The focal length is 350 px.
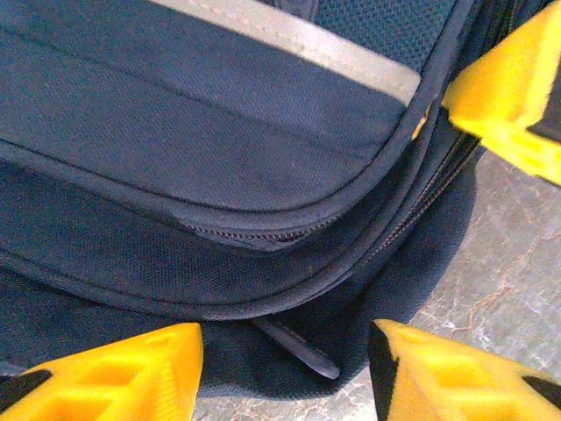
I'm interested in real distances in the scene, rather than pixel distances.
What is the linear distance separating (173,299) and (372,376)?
64 millimetres

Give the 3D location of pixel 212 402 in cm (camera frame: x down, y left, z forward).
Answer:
(8.8, 2.9, 15.8)

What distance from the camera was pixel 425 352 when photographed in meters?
0.071

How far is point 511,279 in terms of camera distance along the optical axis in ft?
0.588

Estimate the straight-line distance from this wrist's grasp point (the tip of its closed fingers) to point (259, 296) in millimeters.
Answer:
21

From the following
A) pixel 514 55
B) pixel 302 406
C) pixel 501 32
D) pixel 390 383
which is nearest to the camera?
pixel 390 383

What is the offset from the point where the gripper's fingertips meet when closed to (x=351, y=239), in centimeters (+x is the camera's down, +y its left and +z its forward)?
(-2.5, -2.4, 2.3)

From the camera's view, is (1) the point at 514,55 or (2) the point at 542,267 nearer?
(1) the point at 514,55

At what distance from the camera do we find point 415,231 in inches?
5.24

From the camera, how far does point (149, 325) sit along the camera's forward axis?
0.363ft

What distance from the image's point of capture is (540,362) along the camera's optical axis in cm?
17.5

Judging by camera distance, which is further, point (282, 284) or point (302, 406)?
point (302, 406)

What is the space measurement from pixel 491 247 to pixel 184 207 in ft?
0.540

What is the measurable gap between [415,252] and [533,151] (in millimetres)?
52

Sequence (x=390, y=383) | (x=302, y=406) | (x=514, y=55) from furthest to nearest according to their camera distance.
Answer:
(x=302, y=406)
(x=514, y=55)
(x=390, y=383)

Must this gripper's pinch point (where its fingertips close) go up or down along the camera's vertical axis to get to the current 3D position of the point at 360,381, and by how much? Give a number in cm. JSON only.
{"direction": "down", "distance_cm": 4.7}

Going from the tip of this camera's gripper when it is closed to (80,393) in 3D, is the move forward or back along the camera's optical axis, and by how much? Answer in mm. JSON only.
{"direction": "back", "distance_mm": 34}

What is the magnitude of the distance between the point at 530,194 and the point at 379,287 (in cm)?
12.0

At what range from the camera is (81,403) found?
60 mm

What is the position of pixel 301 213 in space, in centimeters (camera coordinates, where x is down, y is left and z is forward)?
(0.1, -0.7, 9.3)

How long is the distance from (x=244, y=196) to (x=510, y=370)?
0.069 m

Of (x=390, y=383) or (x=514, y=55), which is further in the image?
(x=514, y=55)

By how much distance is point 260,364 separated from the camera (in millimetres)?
118

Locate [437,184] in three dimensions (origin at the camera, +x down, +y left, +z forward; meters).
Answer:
(-0.010, -0.058, 0.123)

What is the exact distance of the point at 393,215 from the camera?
0.116 m

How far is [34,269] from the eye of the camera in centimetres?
11.0

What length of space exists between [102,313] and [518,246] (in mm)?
199
